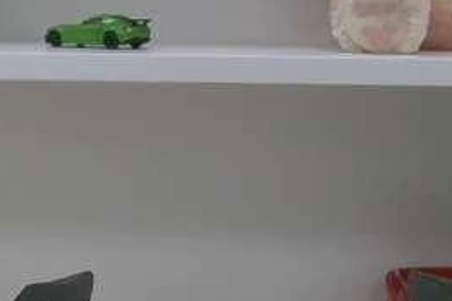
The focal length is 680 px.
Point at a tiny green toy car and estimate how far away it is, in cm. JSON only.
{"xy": [105, 30], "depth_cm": 48.7}
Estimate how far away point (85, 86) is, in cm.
67.8
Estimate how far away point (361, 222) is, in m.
0.701
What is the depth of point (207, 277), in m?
0.711
